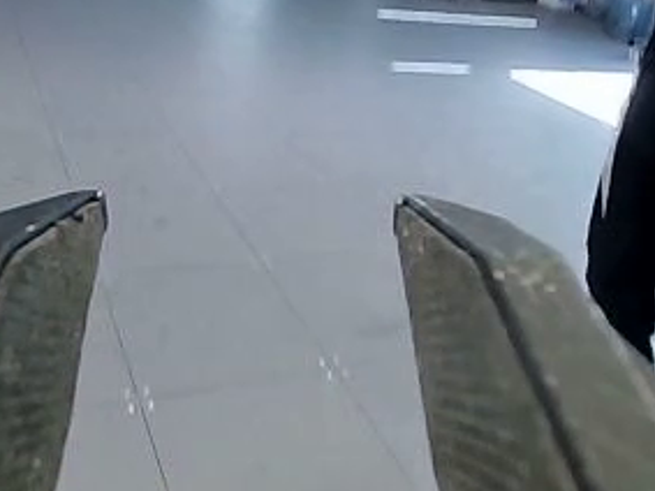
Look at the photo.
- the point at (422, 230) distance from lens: 89mm
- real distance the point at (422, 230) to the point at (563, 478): 37mm
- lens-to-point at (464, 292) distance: 75mm
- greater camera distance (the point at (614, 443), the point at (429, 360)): the point at (429, 360)
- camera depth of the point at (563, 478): 58mm
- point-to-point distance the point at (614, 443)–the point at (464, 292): 21mm
